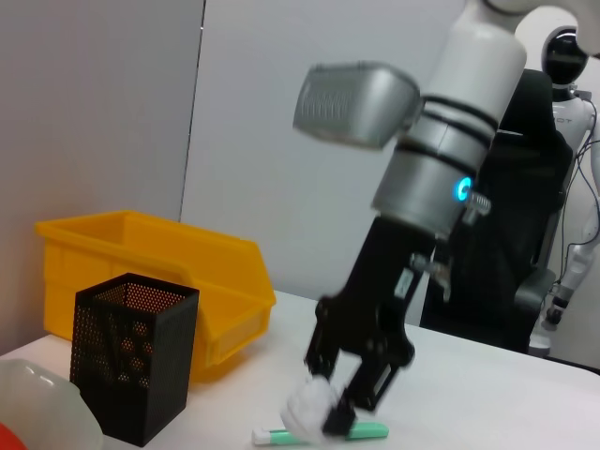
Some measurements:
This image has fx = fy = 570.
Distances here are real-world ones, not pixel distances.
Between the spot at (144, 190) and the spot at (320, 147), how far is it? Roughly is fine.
26 cm.
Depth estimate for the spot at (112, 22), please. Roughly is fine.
64 cm.
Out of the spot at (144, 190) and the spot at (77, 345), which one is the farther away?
The spot at (144, 190).
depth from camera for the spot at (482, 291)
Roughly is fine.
170 cm.
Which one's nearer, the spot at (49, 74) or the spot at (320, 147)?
The spot at (49, 74).
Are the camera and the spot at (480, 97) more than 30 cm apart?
Yes.
